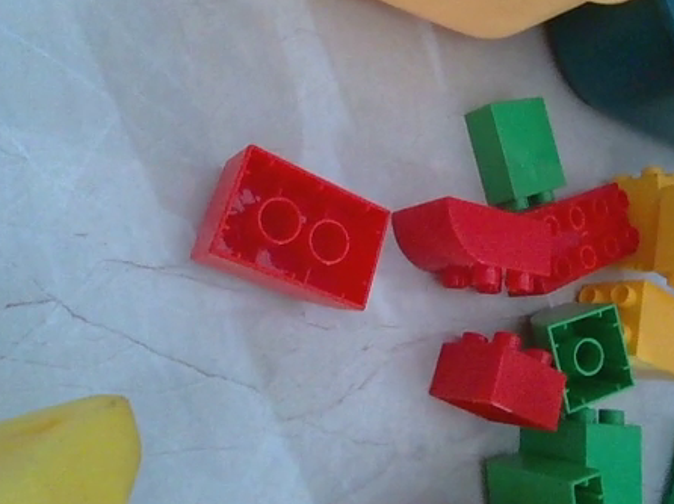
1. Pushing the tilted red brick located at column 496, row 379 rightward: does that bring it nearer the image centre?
no
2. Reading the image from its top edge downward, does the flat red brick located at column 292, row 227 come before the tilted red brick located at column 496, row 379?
yes
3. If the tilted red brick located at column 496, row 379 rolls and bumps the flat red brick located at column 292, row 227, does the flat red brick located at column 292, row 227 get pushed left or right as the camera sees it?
left
